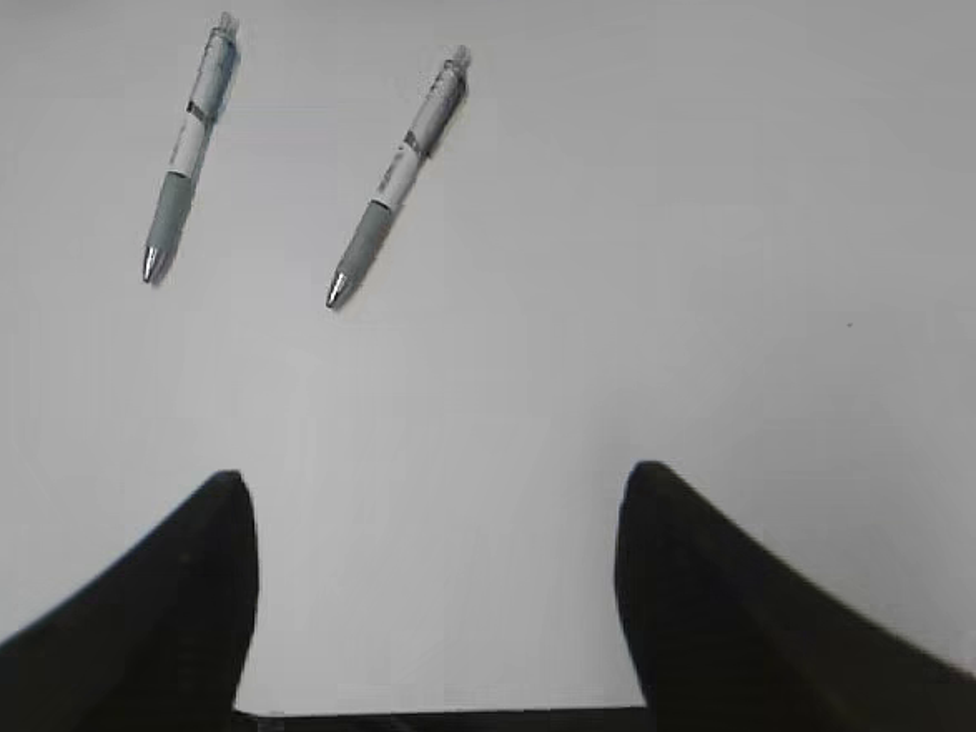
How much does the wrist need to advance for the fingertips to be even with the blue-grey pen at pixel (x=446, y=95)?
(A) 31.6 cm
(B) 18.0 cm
(A) 31.6 cm
